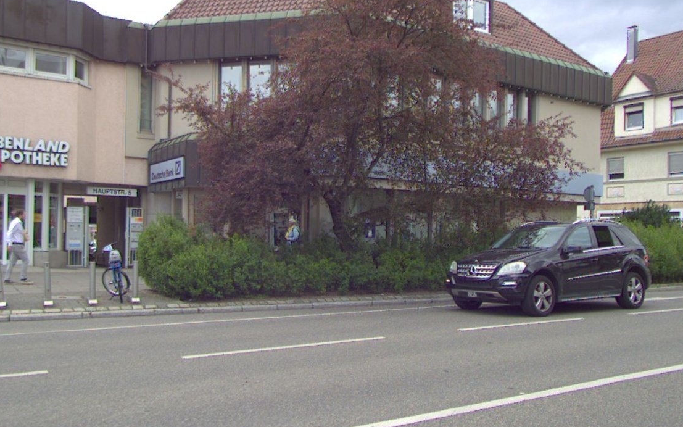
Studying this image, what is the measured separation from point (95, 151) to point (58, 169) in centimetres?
181

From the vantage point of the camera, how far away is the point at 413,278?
15322mm

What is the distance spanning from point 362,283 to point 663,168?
32783mm

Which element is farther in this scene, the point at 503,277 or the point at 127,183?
the point at 127,183

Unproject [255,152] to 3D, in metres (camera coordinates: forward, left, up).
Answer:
(13.03, 1.88, 1.26)

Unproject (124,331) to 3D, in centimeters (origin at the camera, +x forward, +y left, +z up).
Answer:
(823, 306, -160)

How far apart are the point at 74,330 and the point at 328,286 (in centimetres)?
708

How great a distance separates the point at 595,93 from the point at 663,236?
31.1 feet

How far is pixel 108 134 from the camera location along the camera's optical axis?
20280 mm

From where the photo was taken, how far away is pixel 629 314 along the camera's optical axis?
11.1 m

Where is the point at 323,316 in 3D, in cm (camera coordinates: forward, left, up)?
(1011, 32, -165)

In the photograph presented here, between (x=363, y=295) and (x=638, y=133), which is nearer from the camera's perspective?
(x=363, y=295)

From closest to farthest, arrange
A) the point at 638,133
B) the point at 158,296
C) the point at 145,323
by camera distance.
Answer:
1. the point at 145,323
2. the point at 158,296
3. the point at 638,133

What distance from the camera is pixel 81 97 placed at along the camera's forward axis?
757 inches

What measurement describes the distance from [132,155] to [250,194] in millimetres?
9474

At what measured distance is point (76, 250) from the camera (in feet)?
67.2

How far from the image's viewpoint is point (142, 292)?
12.2m

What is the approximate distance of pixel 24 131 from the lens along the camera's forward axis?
17.9m

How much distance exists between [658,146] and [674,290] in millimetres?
28104

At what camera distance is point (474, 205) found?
1701 centimetres

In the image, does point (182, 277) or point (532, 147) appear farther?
point (532, 147)

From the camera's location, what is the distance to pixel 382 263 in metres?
14.6

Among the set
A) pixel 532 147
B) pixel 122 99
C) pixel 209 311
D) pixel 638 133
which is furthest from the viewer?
pixel 638 133
